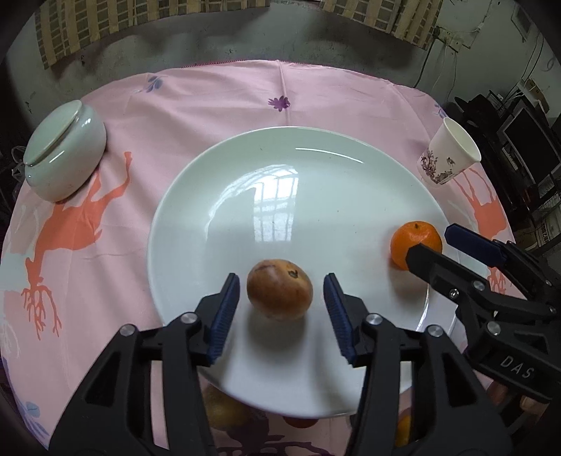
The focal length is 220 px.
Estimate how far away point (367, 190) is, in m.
0.208
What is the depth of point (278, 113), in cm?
25.1
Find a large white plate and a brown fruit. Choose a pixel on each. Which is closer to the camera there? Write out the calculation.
Large white plate: pixel (318, 200), depth ≈ 19.8 cm
Brown fruit: pixel (279, 288), depth ≈ 10.8 cm
Depths: 10.8 < 19.8
Closer: brown fruit
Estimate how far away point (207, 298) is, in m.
0.093
